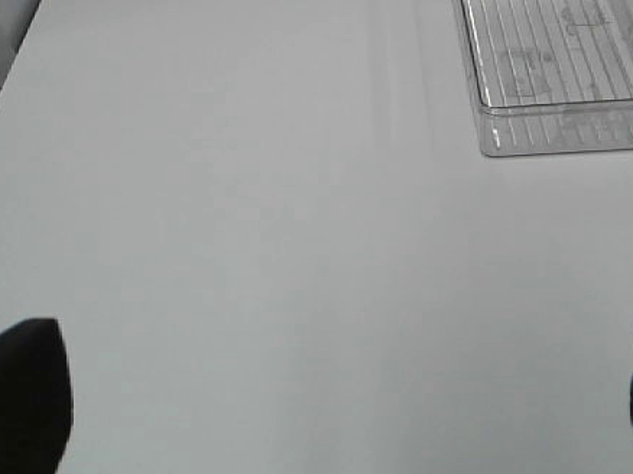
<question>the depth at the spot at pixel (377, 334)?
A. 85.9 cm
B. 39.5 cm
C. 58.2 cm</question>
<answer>B</answer>
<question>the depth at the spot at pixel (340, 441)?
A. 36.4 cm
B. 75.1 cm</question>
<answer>A</answer>
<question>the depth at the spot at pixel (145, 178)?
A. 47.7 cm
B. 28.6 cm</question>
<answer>A</answer>
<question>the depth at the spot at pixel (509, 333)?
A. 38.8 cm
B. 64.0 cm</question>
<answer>A</answer>
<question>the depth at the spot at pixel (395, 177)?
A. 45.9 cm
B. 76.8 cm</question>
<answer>A</answer>
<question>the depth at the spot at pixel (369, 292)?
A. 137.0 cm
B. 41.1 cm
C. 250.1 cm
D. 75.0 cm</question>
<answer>B</answer>
